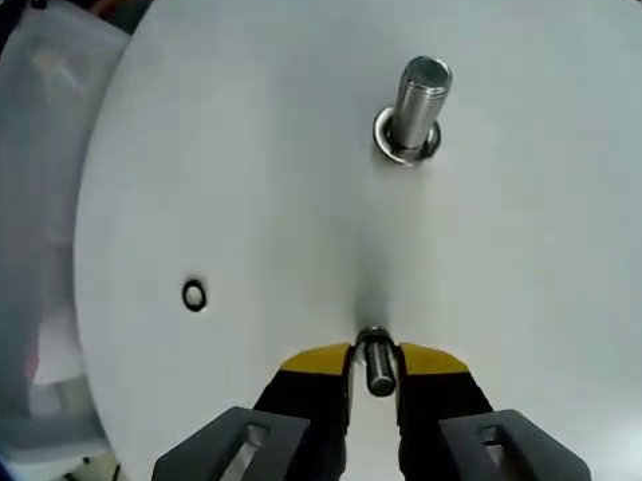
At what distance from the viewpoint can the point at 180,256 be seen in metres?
0.16

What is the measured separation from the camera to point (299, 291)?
0.481 feet

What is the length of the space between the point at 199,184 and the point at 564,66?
0.984 feet

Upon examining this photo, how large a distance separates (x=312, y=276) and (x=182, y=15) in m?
0.28

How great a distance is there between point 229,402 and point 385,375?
0.11m

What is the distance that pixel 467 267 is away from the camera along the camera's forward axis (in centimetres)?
13.6

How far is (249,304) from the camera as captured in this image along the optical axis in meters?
0.15

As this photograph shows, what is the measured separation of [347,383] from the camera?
0.08 metres

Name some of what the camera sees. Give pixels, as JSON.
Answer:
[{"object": "small bolt", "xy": [378, 365]}]

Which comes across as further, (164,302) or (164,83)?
(164,83)

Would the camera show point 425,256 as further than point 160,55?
No

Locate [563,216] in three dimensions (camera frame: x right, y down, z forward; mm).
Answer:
(150, -13, 129)

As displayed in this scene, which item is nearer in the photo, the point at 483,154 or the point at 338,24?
the point at 483,154

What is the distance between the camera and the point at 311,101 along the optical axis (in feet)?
0.52

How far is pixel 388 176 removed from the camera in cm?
14.7

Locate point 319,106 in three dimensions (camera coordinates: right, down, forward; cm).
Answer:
(-0.3, -8.0, 15.7)

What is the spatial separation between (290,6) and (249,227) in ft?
0.60

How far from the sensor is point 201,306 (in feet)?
0.50
